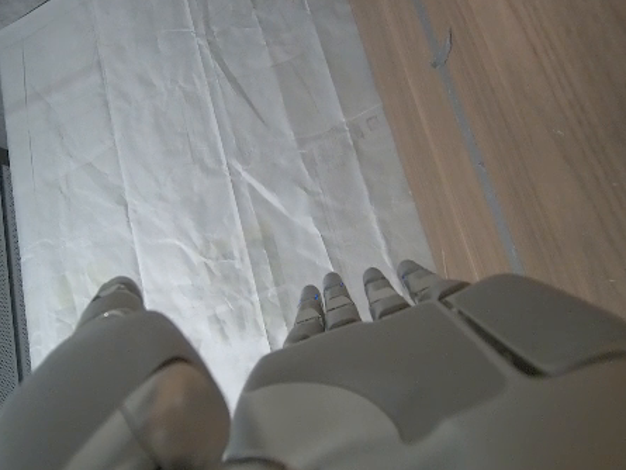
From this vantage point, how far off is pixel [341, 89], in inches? 24.5 inches
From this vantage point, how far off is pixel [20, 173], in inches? 27.7 inches
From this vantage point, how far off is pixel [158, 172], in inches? 25.6 inches
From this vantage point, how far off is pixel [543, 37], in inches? 7.4 inches
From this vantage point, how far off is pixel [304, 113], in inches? 24.6 inches
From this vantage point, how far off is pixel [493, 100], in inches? 9.9 inches
